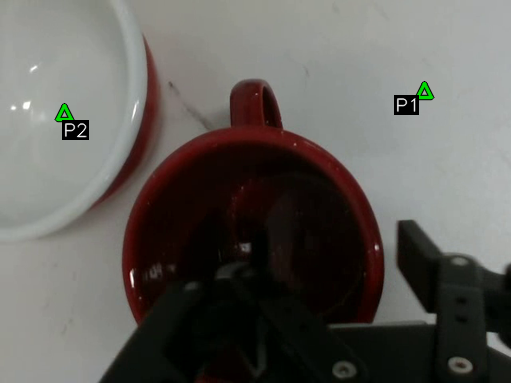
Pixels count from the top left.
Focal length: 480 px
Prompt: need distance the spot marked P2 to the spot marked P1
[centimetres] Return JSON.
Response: {"result_cm": 21.2}

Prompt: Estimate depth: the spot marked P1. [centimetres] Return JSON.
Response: {"result_cm": 25.7}

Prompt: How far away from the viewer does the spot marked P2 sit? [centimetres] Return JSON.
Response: {"result_cm": 30.2}

